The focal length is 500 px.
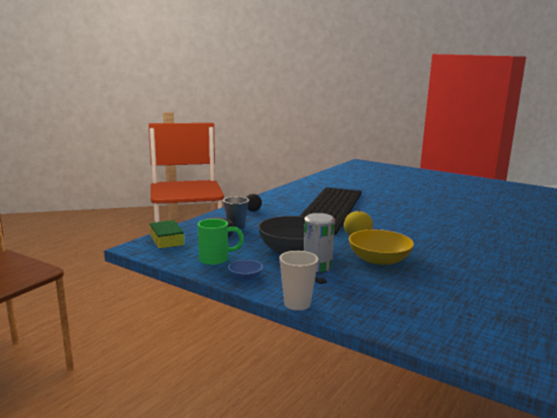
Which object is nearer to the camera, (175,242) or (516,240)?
(175,242)

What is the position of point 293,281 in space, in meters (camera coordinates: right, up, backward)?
(0.028, -0.136, -0.934)

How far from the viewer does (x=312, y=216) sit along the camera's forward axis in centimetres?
111.6

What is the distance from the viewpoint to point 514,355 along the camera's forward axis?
82.4cm

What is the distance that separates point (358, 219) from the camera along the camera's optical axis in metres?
1.30

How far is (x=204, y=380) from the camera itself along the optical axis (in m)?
2.10

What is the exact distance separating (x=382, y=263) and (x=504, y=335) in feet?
1.06

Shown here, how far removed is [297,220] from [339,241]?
123 millimetres

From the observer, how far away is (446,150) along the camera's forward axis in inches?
95.98

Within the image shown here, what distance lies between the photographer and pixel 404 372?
85.15 inches

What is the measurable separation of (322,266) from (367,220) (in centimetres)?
25.0

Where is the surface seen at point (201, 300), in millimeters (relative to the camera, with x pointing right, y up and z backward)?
(-420, -502, -2763)

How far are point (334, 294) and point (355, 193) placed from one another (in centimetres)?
71.9

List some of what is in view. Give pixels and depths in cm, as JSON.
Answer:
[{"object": "can", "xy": [320, 239], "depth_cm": 109.1}, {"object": "bowl", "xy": [283, 229], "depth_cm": 130.2}, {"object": "cup", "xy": [298, 278], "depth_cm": 92.9}]

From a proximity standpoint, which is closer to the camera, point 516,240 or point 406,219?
point 516,240

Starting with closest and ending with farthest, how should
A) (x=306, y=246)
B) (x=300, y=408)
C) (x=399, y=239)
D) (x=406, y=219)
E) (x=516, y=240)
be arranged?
1. (x=306, y=246)
2. (x=399, y=239)
3. (x=516, y=240)
4. (x=406, y=219)
5. (x=300, y=408)

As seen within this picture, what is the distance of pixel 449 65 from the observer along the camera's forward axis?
7.663ft

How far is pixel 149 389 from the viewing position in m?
2.04
